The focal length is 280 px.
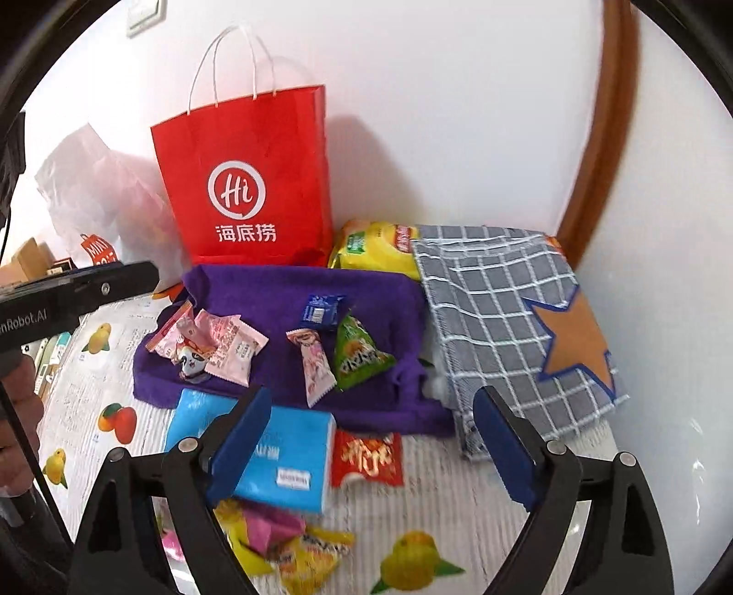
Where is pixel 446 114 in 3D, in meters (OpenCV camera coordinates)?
(0.114, -0.303, 0.346)

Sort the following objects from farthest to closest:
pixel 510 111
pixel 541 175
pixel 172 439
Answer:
pixel 541 175 → pixel 510 111 → pixel 172 439

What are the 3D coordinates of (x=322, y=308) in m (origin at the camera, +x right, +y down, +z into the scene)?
(-0.064, -0.003, 0.358)

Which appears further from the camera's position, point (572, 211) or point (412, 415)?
point (572, 211)

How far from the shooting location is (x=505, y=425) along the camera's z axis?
8.1 centimetres

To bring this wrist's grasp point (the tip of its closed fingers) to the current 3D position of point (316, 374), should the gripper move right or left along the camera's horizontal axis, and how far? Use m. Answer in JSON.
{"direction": "left", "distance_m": 0.056}

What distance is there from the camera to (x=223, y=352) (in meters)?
0.287

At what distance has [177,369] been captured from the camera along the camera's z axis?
0.948ft

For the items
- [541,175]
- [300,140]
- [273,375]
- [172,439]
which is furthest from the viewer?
[541,175]

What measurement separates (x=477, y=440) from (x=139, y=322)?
1.636ft

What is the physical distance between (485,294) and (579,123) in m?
0.388

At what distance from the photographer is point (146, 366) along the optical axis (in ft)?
0.850

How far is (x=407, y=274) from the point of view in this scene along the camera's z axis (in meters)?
0.400

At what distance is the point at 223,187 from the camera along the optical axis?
0.300 meters

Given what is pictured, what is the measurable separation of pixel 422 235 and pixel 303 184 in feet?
0.650

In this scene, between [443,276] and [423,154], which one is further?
[423,154]

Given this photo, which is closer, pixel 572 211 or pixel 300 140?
pixel 300 140

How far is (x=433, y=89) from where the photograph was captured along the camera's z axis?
1.039 feet

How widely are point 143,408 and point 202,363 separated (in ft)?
0.394

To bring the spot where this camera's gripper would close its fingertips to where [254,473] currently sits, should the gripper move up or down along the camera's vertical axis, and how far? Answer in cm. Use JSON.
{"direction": "down", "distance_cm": 9.1}

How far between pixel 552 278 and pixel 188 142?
1.766 ft

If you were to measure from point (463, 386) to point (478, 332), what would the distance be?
8.7cm

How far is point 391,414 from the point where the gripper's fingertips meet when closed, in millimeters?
134

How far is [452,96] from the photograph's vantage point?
324 mm

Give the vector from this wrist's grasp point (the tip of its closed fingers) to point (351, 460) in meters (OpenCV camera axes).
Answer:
(-0.019, 0.095, 0.094)

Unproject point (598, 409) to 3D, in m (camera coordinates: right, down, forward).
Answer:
(0.281, 0.122, 0.250)

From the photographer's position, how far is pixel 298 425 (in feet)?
0.701
